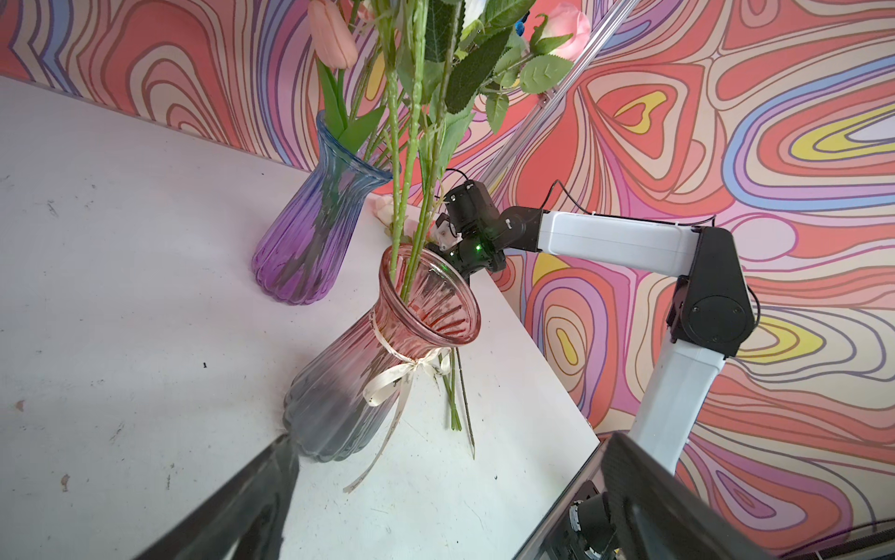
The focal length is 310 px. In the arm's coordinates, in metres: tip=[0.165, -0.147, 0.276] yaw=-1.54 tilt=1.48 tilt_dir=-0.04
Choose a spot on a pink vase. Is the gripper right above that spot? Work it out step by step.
Pink vase: at (379, 353)
Spot straight below the gripper: below the picture
Error right in the picture ≈ 0.017 m
Error up in the picture ≈ 0.132 m
Picture right, in the arm's axes = (cos(yaw), sin(yaw)) = (cos(-1.54), sin(-1.54)) = (0.031, -1.000)
Picture up, in the arm's axes = (-sin(yaw), cos(yaw)) = (1.000, 0.031)
Move = error right · picture right + error up · picture up = 0.017 · (0.031, -1.000) + 0.132 · (1.000, 0.031) = (0.133, -0.013) m
Target = tip + move = (0.165, -0.147) + (0.133, -0.013) = (0.298, -0.160) m
Distance to move = √(0.133² + (-0.013)²) = 0.134 m
Lined up (within 0.02 m)? 0.134 ≥ 0.02, so no
